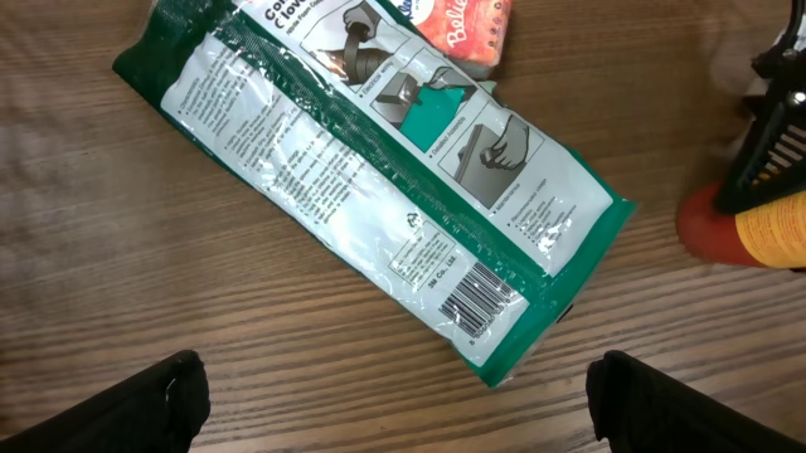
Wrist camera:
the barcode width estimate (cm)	4
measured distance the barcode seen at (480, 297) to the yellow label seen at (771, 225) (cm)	17
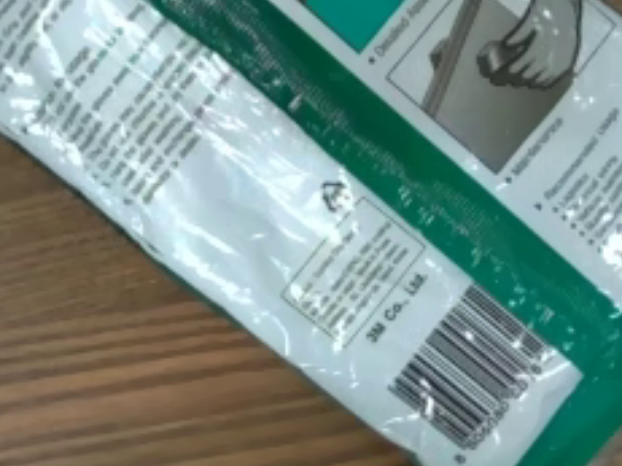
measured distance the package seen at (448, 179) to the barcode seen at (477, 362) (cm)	5
